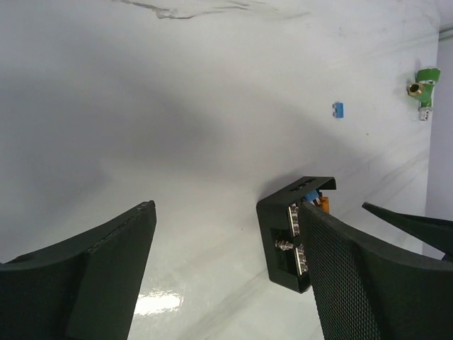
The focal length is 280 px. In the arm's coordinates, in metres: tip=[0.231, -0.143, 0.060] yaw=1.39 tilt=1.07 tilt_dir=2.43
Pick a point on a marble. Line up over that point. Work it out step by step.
Marble: pixel (191, 106)
Where the gripper would land: (163, 196)
Error right in the picture: about 0.023 m
Error up in the picture: about 0.064 m
Picture right, in the arm's axes = (cos(yaw), sin(yaw)) = (cos(1.39), sin(1.39)) = (0.180, 0.984)
Picture up, in the arm's axes = (-sin(yaw), cos(yaw)) = (-0.984, 0.180)
Move = error right * picture right + error up * picture up = 0.023 * (0.180, 0.984) + 0.064 * (-0.984, 0.180) = (-0.059, 0.034) m
New position = tip + move = (0.231, -0.143) + (-0.059, 0.034) = (0.172, -0.109) m
Distance to move = sqrt((-0.059)^2 + 0.034^2) = 0.068 m
Lined up before the move (within 0.02 m)? 0.068 >= 0.02, so no
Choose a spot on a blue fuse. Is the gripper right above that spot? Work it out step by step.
Blue fuse: pixel (338, 108)
Where the gripper would land: (163, 196)
Error right in the picture: about 0.241 m
Error up in the picture: about 0.093 m
Picture right, in the arm's axes = (cos(yaw), sin(yaw)) = (cos(1.39), sin(1.39)) = (0.180, 0.984)
Picture up, in the arm's axes = (-sin(yaw), cos(yaw)) = (-0.984, 0.180)
Move = error right * picture right + error up * picture up = 0.241 * (0.180, 0.984) + 0.093 * (-0.984, 0.180) = (-0.048, 0.254) m
New position = tip + move = (0.231, -0.143) + (-0.048, 0.254) = (0.183, 0.111) m
Distance to move = sqrt((-0.048)^2 + 0.254^2) = 0.258 m
Lined up (within 0.02 m)? 0.258 >= 0.02, so no
